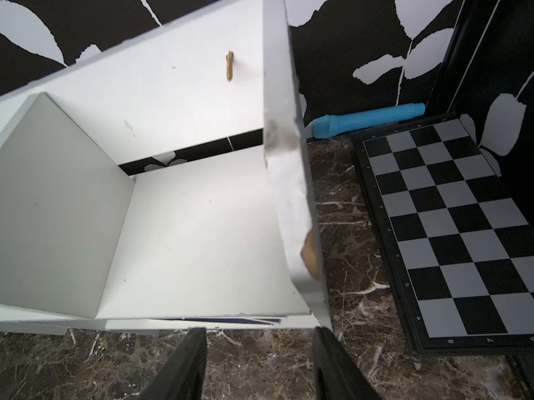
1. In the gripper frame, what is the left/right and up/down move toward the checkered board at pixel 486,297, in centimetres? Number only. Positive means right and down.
[+28.2, +13.2]
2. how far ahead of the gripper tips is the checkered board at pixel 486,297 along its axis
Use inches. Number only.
5.7
